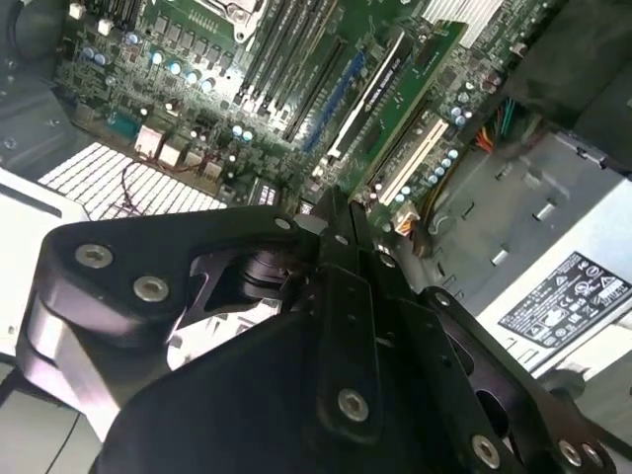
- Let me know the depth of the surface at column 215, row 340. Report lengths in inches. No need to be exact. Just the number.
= 18
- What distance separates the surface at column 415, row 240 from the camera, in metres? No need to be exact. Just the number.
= 0.34
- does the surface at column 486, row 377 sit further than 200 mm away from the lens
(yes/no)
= No.
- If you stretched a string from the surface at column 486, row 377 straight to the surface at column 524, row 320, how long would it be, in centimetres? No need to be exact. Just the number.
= 17
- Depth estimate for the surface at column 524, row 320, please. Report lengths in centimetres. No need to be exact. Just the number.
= 25
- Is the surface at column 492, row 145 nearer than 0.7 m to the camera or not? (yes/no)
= Yes.
